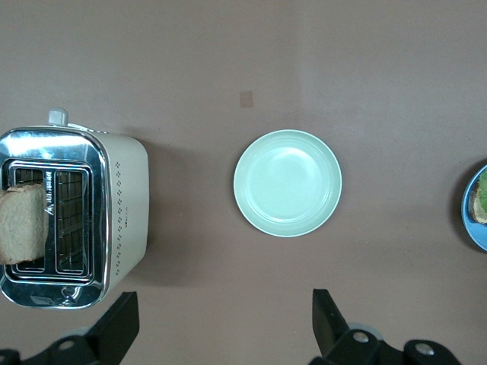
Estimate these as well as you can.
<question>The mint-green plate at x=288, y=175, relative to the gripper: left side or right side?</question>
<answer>right</answer>
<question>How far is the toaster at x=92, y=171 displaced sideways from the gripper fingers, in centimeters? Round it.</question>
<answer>19 to the left</answer>
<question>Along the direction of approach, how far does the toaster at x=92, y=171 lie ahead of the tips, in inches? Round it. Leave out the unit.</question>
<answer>9</answer>
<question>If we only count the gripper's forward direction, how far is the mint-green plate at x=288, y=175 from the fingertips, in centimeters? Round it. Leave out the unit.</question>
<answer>40</answer>
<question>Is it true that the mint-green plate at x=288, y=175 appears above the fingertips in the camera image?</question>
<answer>yes</answer>
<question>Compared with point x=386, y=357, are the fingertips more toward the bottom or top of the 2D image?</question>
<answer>top</answer>
